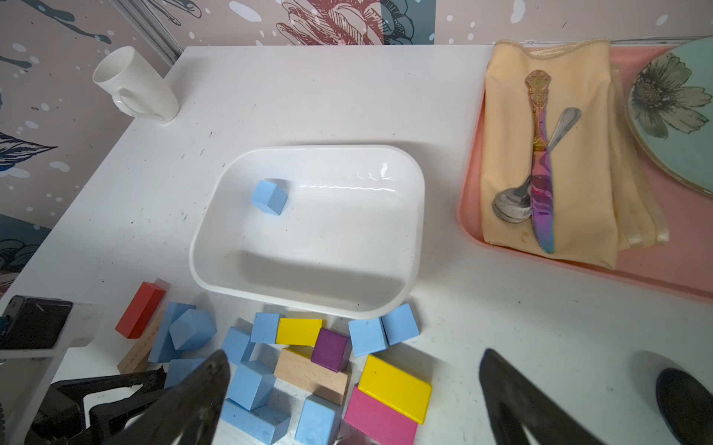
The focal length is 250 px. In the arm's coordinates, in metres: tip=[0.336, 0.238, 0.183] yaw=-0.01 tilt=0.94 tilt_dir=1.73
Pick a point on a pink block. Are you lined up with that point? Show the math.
Pink block: pixel (370, 416)
Spot straight below the gripper: (394, 357)
Gap right in the image ≈ -0.023 m
Gap up in the image ≈ -0.042 m
Image right, in the arm's axes = (cos(yaw), sin(yaw)) = (cos(-0.01), sin(-0.01)) = (1.000, -0.010)
Image up, in the arm's axes = (-sin(yaw), cos(yaw)) = (0.010, 1.000)
Move = gap right × image right + gap up × image up = -0.023 × (1.000, -0.010) + (-0.042) × (0.010, 1.000) = (-0.023, -0.042) m
New position = tip + move = (0.336, 0.238) + (-0.023, -0.042) = (0.313, 0.196) m
Distance to move = √((-0.023)² + (-0.042)²) = 0.048 m
Lined up (within 0.02 m)? 0.048 ≥ 0.02, so no
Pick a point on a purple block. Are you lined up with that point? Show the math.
Purple block: pixel (332, 346)
Spot straight below the gripper: (394, 357)
Gap right in the image ≈ -0.054 m
Gap up in the image ≈ 0.008 m
Image right, in the arm's axes = (cos(yaw), sin(yaw)) = (cos(-0.01), sin(-0.01)) = (1.000, -0.010)
Image up, in the arm's axes = (-sin(yaw), cos(yaw)) = (0.010, 1.000)
Move = gap right × image right + gap up × image up = -0.054 × (1.000, -0.010) + 0.008 × (0.010, 1.000) = (-0.054, 0.009) m
New position = tip + move = (0.336, 0.238) + (-0.054, 0.009) = (0.282, 0.247) m
Distance to move = √((-0.054)² + 0.009²) = 0.055 m
Lined up (within 0.02 m)? 0.055 ≥ 0.02, so no
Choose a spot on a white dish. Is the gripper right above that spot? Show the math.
White dish: pixel (330, 257)
Spot straight below the gripper: (394, 357)
Gap right in the image ≈ -0.069 m
Gap up in the image ≈ 0.099 m
Image right, in the arm's axes = (cos(yaw), sin(yaw)) = (cos(-0.01), sin(-0.01)) = (1.000, -0.010)
Image up, in the arm's axes = (-sin(yaw), cos(yaw)) = (0.010, 1.000)
Move = gap right × image right + gap up × image up = -0.069 × (1.000, -0.010) + 0.099 × (0.010, 1.000) = (-0.068, 0.100) m
New position = tip + move = (0.336, 0.238) + (-0.068, 0.100) = (0.268, 0.338) m
Distance to move = √((-0.068)² + 0.100²) = 0.121 m
Lined up (within 0.02 m)? 0.121 ≥ 0.02, so no
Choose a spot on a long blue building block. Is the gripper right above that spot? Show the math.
Long blue building block: pixel (164, 353)
Spot straight below the gripper: (394, 357)
Gap right in the image ≈ -0.254 m
Gap up in the image ≈ 0.002 m
Image right, in the arm's axes = (cos(yaw), sin(yaw)) = (cos(-0.01), sin(-0.01)) = (1.000, -0.010)
Image up, in the arm's axes = (-sin(yaw), cos(yaw)) = (0.010, 1.000)
Move = gap right × image right + gap up × image up = -0.254 × (1.000, -0.010) + 0.002 × (0.010, 1.000) = (-0.254, 0.005) m
New position = tip + move = (0.336, 0.238) + (-0.254, 0.005) = (0.082, 0.243) m
Distance to move = √((-0.254)² + 0.005²) = 0.254 m
Lined up (within 0.02 m)? 0.254 ≥ 0.02, so no
